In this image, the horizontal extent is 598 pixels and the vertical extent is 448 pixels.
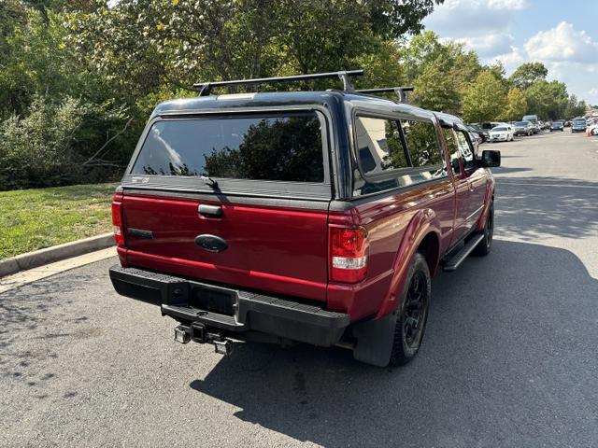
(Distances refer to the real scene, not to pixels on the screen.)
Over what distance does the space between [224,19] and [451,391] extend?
846 centimetres

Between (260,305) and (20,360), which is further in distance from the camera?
(20,360)

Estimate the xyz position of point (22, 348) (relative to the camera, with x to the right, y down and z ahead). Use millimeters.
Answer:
(-2293, 1036, 3711)

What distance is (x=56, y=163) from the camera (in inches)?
514

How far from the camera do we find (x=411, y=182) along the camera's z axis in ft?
11.1

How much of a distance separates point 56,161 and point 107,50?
186 inches

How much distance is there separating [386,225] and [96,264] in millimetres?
4548

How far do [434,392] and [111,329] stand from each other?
2.82 m

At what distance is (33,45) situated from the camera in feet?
49.4

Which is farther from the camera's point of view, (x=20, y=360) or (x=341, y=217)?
(x=20, y=360)

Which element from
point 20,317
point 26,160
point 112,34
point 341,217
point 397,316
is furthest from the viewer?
point 26,160

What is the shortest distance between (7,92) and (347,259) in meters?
17.1

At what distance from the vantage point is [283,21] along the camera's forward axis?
33.8ft

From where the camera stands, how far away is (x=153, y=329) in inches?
159

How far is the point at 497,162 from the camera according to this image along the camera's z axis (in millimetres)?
5605

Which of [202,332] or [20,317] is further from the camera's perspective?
[20,317]

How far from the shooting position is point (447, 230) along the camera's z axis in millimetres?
4113

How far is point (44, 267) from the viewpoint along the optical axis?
5.79 m

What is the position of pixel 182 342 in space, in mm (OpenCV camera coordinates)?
(-779, 792, 2994)

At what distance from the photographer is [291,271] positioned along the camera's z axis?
264cm

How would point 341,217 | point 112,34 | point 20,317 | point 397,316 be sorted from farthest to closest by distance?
point 112,34 → point 20,317 → point 397,316 → point 341,217

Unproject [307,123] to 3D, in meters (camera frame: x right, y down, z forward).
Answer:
(0.05, -0.62, 2.76)

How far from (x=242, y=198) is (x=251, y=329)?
797 millimetres
